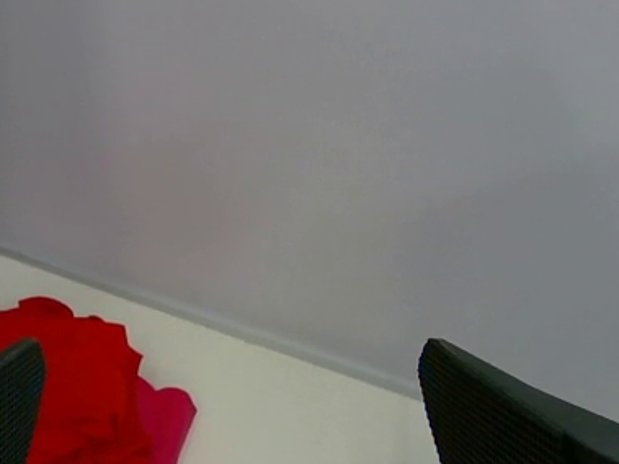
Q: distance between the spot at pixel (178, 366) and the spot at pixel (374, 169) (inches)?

Approximately 13.3 inches

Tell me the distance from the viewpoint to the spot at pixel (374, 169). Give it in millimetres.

Approximately 697 millimetres

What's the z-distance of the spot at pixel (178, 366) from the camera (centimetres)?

Approximately 78.0 centimetres

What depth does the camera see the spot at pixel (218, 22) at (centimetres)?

Approximately 62.4 centimetres

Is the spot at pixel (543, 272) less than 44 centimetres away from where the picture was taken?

No

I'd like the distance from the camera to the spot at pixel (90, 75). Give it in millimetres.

Approximately 673 millimetres

